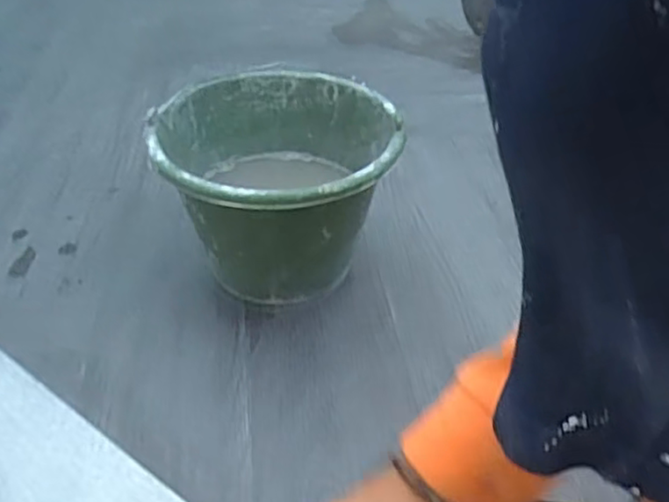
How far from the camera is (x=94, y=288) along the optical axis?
723 mm

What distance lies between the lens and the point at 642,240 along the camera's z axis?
0.524 ft

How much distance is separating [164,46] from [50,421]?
106.1 centimetres

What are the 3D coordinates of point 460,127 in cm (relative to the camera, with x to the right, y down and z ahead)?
(19.5, -19.1, 102.1)

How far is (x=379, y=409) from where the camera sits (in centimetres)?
59.2

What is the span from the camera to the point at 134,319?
68.8 centimetres

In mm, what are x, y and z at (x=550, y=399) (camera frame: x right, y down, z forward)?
(76, 52, 231)

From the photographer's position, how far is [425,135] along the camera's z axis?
1002 millimetres

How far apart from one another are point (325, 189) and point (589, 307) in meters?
0.391

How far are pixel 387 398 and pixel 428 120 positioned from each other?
0.547 m

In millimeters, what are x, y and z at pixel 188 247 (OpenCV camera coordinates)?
(-174, -5, 787)

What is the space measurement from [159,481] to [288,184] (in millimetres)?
384

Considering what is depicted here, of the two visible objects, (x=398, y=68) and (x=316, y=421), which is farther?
(x=398, y=68)

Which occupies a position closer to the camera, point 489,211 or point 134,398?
point 134,398

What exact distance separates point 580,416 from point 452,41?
3.990 ft

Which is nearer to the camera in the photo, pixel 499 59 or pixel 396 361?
pixel 499 59

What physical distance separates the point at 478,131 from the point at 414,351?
1.590 ft

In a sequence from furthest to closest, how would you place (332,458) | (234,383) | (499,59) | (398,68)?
(398,68), (234,383), (332,458), (499,59)

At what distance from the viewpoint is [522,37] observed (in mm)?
161

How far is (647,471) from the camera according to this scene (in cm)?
22.7

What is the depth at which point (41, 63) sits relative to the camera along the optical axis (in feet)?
4.080

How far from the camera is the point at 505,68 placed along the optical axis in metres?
0.169

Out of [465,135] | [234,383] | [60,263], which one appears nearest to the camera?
[234,383]
